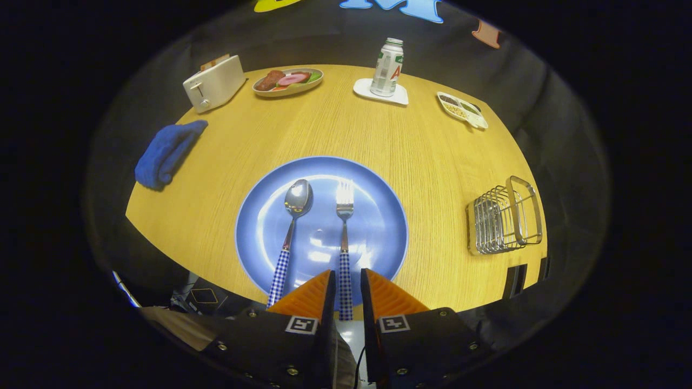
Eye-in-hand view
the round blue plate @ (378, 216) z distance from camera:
23 cm.
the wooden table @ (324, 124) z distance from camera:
31 cm.
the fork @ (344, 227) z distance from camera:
22 cm.
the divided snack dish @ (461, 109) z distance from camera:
36 cm.
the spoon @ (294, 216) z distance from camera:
22 cm.
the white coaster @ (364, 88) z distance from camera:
38 cm.
